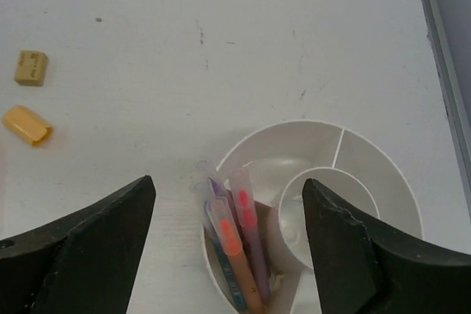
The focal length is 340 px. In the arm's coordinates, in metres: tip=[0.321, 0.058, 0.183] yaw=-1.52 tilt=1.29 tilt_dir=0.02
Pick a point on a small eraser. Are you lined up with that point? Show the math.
Small eraser: at (30, 67)
Spot straight below the gripper: (222, 213)
Error right in the image ≈ -0.184 m
Error up in the image ≈ 0.154 m
Image right, in the arm's axes = (cos(yaw), sin(yaw)) = (cos(-1.52), sin(-1.52)) = (0.051, -0.999)
Image up, in the arm's axes = (-sin(yaw), cos(yaw)) = (0.999, 0.051)
Move = error right * image right + error up * image up = -0.184 * (0.051, -0.999) + 0.154 * (0.999, 0.051) = (0.144, 0.192) m
New position = tip + move = (0.321, 0.058) + (0.144, 0.192) = (0.465, 0.250) m
Length of the move = sqrt(0.144^2 + 0.192^2) = 0.240 m
Lined up (within 0.02 m)? 0.240 >= 0.02, so no
